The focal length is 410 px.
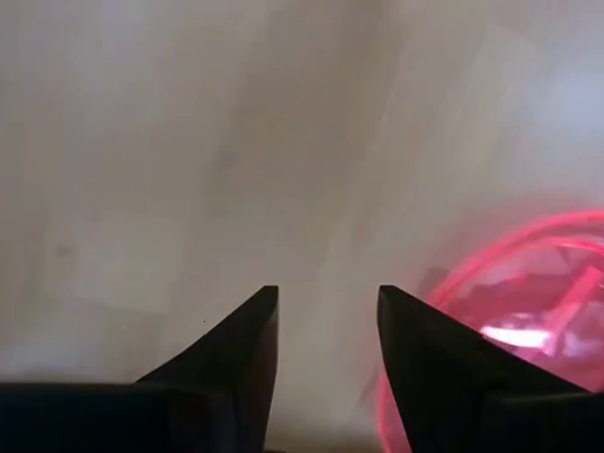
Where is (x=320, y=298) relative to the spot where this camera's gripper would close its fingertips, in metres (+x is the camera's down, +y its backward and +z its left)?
(0.010, -0.058, -0.001)

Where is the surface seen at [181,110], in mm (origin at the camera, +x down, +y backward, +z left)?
(-37, -127, 38)

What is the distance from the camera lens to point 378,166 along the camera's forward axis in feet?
0.498

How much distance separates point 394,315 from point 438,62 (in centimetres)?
9.6

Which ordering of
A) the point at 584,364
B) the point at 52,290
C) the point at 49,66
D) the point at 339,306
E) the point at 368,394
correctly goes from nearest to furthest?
the point at 49,66, the point at 52,290, the point at 339,306, the point at 368,394, the point at 584,364

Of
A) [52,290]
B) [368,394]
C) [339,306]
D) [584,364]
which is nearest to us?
[52,290]

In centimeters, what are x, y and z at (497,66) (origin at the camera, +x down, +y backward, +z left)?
(-5.8, -14.8, -7.0)

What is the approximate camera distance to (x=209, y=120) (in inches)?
5.15

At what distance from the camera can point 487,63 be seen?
0.481ft

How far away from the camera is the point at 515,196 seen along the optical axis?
0.173 metres

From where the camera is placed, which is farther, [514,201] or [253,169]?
[514,201]

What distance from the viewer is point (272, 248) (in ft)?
0.505

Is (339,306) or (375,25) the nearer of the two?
(375,25)

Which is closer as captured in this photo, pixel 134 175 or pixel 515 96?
pixel 134 175

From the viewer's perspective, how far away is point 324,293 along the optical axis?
16.7cm

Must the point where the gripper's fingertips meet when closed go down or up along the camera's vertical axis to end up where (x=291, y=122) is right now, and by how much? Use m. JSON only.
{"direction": "up", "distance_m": 0.055}

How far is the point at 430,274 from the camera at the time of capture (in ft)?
0.584

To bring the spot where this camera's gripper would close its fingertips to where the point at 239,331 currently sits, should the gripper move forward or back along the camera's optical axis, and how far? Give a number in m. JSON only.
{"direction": "back", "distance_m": 0.033}

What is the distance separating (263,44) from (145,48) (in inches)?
1.39

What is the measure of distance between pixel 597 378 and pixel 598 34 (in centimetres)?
18.2

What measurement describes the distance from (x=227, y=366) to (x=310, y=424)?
153mm

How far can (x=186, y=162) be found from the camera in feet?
0.439

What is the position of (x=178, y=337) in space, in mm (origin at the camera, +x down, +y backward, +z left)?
(44, -159, 49)

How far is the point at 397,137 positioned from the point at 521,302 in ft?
0.361

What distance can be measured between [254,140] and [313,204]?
0.106 ft

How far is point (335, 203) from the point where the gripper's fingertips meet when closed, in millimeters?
53

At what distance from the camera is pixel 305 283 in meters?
0.163
